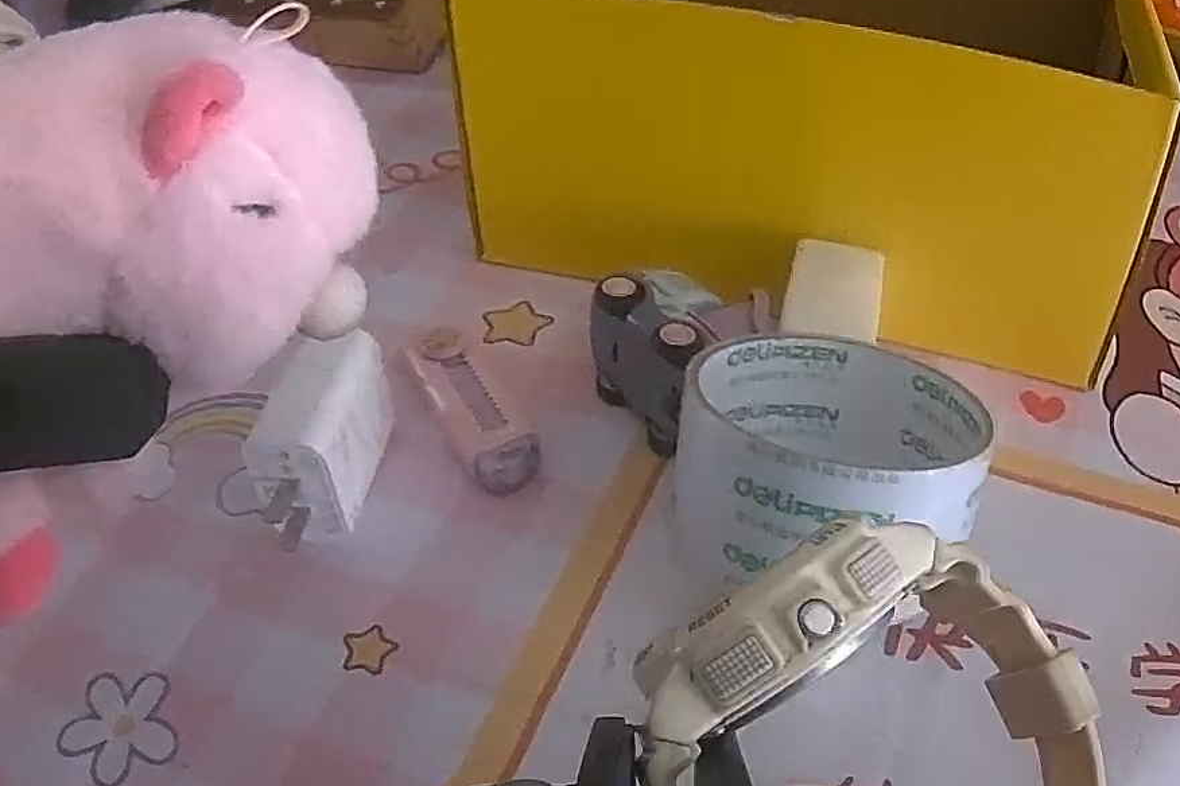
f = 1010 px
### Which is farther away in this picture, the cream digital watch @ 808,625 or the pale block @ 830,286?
the pale block

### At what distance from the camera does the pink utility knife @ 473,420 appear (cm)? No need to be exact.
31cm

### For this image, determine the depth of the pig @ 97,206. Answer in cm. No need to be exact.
11cm

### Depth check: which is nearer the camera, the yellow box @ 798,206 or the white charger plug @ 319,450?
the white charger plug

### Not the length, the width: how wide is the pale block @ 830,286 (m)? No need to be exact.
0.03m

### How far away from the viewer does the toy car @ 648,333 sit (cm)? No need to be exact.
30cm

